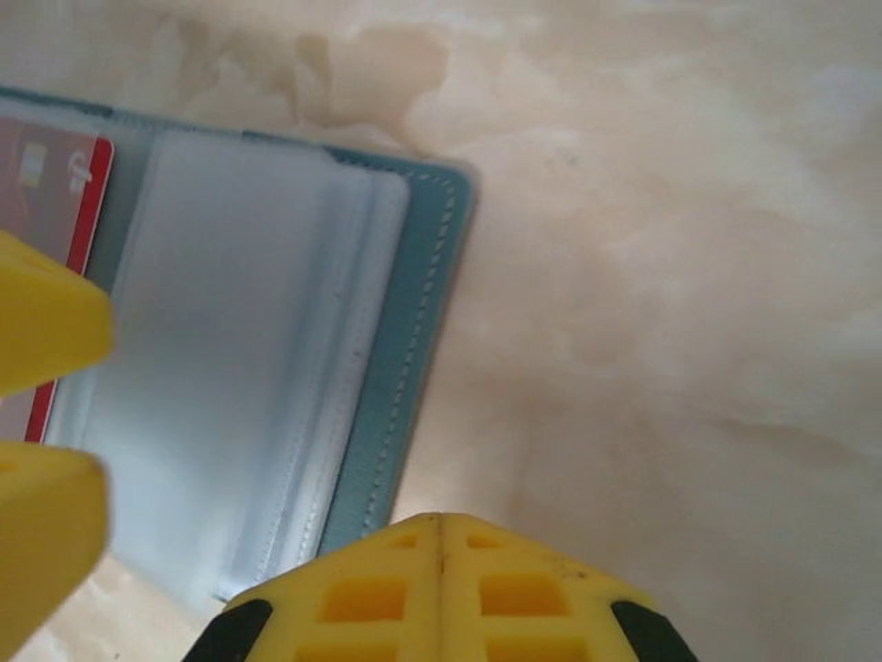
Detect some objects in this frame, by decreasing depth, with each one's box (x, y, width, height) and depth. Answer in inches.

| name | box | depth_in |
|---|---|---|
| red bank card | [0, 116, 113, 325] | 5.3 |
| teal leather card holder | [0, 88, 475, 517] | 4.6 |

